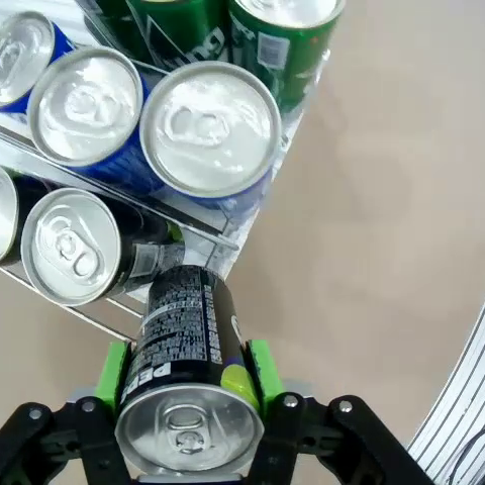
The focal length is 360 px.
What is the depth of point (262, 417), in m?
0.11
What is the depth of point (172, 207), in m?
0.26
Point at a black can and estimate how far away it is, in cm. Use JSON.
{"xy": [190, 418], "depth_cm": 10.6}
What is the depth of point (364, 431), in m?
0.09
